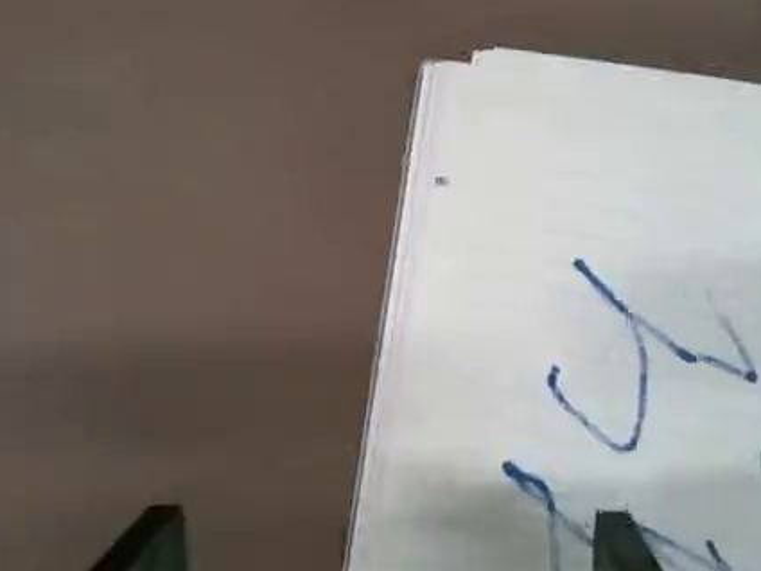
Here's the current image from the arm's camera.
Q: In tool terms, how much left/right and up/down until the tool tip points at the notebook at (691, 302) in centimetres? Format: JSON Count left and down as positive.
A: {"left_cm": -7.9, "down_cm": -4.4}
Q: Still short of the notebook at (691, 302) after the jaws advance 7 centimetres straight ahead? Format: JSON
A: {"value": false}
